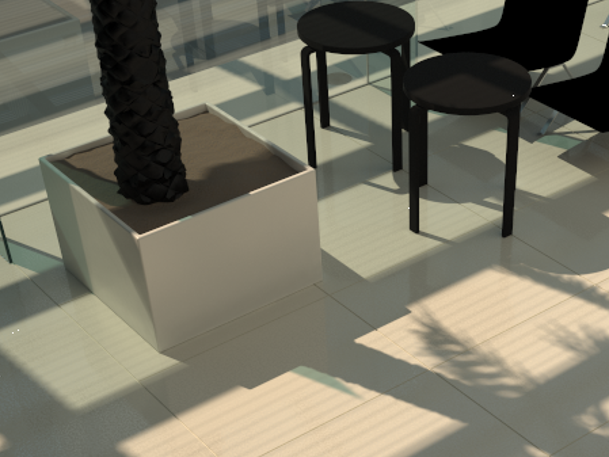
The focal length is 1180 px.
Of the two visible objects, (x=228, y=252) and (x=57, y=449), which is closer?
(x=57, y=449)

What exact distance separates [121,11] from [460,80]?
75.9 inches

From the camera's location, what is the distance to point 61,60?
701 cm

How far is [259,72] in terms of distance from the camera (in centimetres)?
783

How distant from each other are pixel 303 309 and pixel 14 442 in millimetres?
1609

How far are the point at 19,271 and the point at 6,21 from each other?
4.25ft

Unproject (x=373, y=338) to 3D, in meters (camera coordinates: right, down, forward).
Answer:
(0.34, 0.54, 5.91)

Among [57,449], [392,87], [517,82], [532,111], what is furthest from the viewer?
[532,111]

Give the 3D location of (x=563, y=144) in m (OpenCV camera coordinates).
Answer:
(1.61, -0.52, 7.54)

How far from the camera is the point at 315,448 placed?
523 centimetres

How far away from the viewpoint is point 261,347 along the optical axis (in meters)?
5.90

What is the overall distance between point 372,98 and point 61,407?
349cm

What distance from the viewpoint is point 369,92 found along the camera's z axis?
8278 mm

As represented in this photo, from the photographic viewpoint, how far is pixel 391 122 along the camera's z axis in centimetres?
789

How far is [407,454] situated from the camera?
5150 mm

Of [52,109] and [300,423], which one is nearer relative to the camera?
[300,423]

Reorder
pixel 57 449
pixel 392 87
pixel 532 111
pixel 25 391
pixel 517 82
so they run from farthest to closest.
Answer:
pixel 532 111, pixel 392 87, pixel 517 82, pixel 25 391, pixel 57 449

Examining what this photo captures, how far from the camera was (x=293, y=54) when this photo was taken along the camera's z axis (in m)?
7.93

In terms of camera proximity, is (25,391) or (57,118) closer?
(25,391)

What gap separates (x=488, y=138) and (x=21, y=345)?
3.23m

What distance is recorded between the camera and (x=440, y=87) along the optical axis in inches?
255

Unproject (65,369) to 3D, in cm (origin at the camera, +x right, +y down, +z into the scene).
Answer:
(-116, 68, 584)

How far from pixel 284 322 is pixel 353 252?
72 cm
